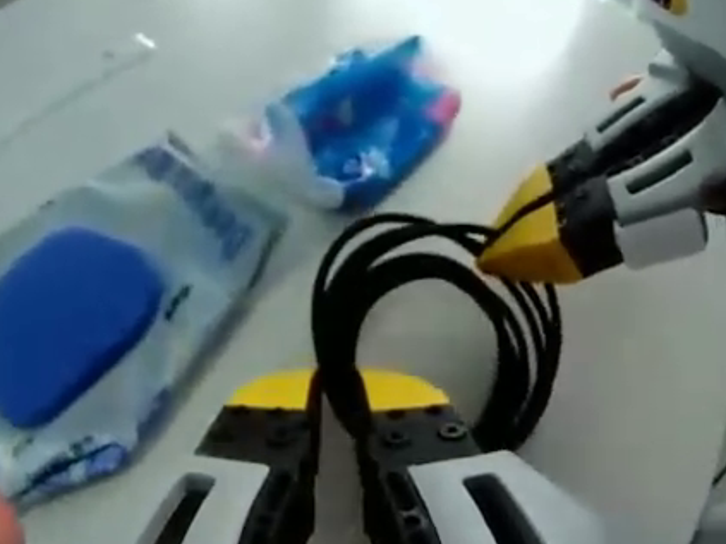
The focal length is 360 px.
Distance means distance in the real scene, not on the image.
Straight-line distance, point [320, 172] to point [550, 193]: 10.8 cm.
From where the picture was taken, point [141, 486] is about 10.7 cm away.
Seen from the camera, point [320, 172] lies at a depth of 17.3 cm.
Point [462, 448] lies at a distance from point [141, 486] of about 12.3 cm.
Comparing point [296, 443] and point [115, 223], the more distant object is point [115, 223].
